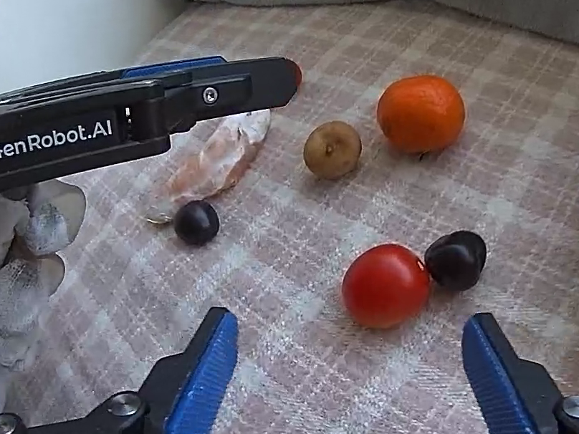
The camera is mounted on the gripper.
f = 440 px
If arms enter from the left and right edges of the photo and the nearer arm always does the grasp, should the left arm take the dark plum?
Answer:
no
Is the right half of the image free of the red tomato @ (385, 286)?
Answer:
no
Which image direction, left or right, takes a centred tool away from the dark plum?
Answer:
left
